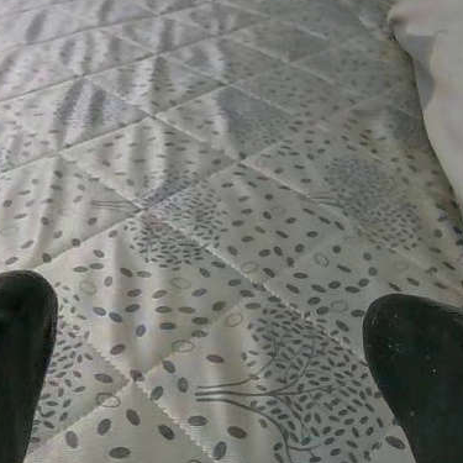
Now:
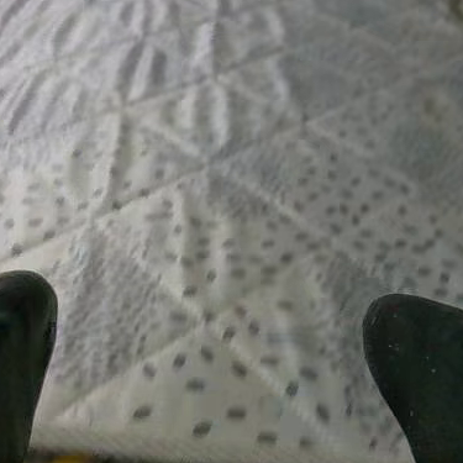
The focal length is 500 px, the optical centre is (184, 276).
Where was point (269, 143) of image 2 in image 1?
[206, 184]
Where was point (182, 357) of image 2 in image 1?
[106, 422]
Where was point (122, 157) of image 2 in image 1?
[55, 205]
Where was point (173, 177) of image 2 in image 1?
[106, 224]
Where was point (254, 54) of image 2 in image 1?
[194, 91]
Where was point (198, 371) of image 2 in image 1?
[123, 436]
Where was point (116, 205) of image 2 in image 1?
[46, 258]
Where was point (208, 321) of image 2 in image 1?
[135, 381]
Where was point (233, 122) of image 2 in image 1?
[170, 163]
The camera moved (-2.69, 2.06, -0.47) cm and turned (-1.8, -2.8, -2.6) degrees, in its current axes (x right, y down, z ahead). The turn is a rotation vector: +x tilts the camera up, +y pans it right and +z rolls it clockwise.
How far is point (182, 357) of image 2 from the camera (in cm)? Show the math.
Same point in image 1: (106, 422)
Lens distortion: small
Corrected for the turn = (106, 422) rotated by (1.8, 2.8, 2.6) degrees = (125, 401)
Parallax in x = 125 − 182 = -57 px
Pixels from centre = 125 − 184 = -59 px
Depth = (focal length × move right − pixels from centre × move ahead) / parallax = (500 × (-2.69) − (-59) × (-0.47)) / (-57) = (-1345 − 27.73) / (-57) = -1372.73 / (-57) = 24.1 cm
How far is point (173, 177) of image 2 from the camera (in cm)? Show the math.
Same point in image 1: (106, 224)
Lens distortion: small
Corrected for the turn = (106, 224) rotated by (1.8, 2.8, 2.6) degrees = (133, 206)
Parallax in x = 133 − 173 = -40 px
Pixels from centre = 133 − 184 = -51 px
Depth = (focal length × move right − pixels from centre × move ahead) / parallax = (500 × (-2.69) − (-51) × (-0.47)) / (-40) = (-1345 − 23.97) / (-40) = -1368.97 / (-40) = 34.2 cm
